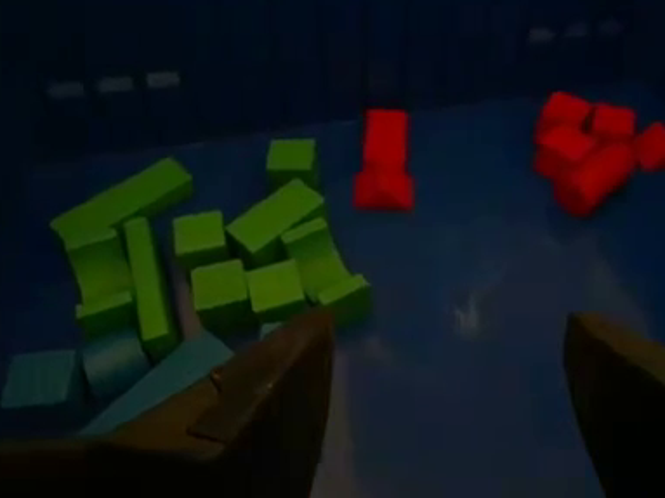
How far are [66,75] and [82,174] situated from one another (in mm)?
74

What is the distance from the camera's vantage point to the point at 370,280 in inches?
14.31

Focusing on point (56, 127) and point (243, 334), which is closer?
point (243, 334)

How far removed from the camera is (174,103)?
0.418 metres

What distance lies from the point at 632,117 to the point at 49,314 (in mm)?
428

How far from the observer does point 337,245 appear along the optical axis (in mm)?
381

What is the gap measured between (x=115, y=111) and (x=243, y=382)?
390mm

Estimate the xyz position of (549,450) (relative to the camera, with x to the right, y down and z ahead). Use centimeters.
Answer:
(11.4, 10.6, 28.7)

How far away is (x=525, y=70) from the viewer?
445 millimetres

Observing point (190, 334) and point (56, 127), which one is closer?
point (190, 334)

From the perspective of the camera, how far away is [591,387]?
0.089 m

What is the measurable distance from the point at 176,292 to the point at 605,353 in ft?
0.989

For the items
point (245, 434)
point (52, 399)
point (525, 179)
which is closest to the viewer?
point (245, 434)

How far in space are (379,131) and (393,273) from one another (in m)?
0.118

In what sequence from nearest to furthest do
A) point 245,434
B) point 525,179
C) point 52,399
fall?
1. point 245,434
2. point 52,399
3. point 525,179

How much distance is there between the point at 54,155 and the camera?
1.431ft

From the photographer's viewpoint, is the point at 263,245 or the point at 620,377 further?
the point at 263,245

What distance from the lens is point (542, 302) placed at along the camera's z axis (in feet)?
1.132

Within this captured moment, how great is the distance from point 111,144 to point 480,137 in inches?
11.18

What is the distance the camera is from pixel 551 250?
1.217 ft

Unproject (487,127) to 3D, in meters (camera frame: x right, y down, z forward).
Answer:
(0.126, -0.099, 0.446)

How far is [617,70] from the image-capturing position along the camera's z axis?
460mm

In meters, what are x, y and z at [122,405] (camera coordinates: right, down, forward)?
(-0.106, 0.079, 0.298)
